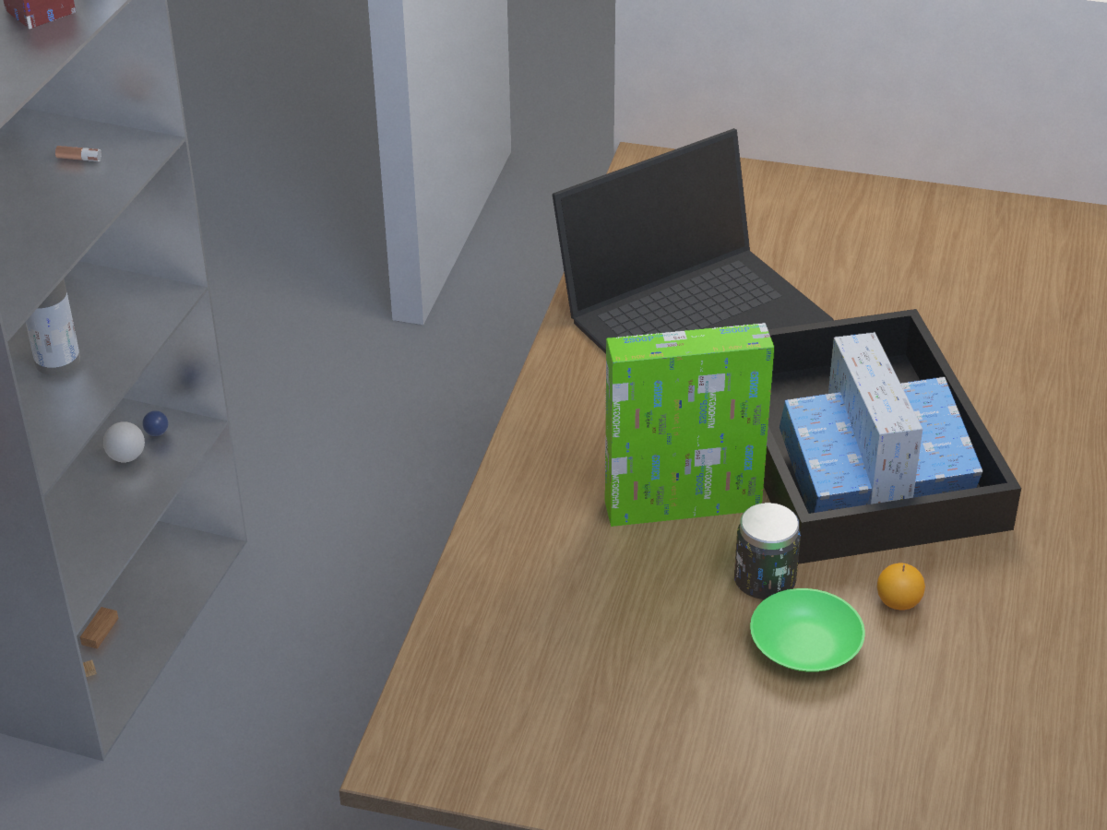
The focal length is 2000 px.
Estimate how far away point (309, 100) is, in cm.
472.5
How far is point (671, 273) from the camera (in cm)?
308.0
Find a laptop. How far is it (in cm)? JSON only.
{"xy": [670, 249], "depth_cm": 306.4}
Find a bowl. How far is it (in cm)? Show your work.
Position in the image: (807, 630)
Endpoints: (751, 623), (864, 637)
Apparent size = √((864 − 751)² + (637 − 623)²) = 114 px
Physical size ≈ 14.0 cm
Distance = focal length × physical size / apparent size = 2000 × 14.0 / 114 = 245.6 cm
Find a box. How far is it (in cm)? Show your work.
Position in the image: (877, 415)
Endpoints: (849, 335), (906, 498)
Apparent size = √((906 − 849)² + (498 − 335)²) = 173 px
Physical size ≈ 23.9 cm
Distance = focal length × physical size / apparent size = 2000 × 23.9 / 173 = 276.3 cm
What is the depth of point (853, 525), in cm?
259.7
